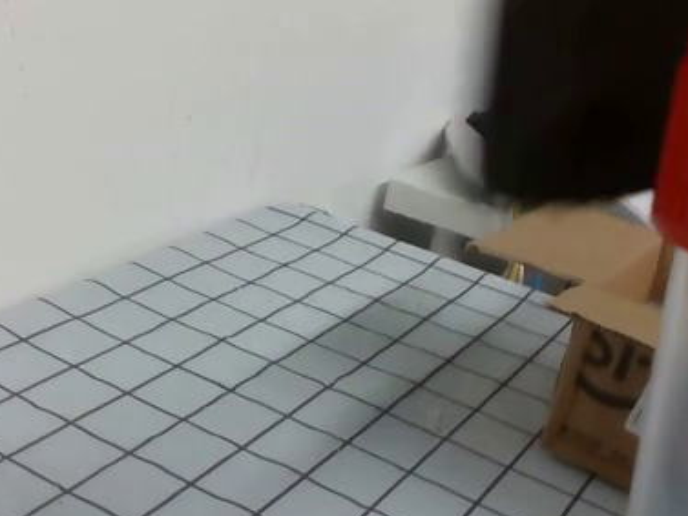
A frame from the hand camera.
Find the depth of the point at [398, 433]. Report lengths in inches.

Approximately 25.8 in

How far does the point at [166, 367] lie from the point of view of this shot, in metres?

Approximately 0.676 m

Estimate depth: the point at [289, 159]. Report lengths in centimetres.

Approximately 89.9 cm

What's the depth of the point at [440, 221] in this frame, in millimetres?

Approximately 1019 mm

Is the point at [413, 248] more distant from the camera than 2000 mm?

No

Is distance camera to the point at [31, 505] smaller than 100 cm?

Yes

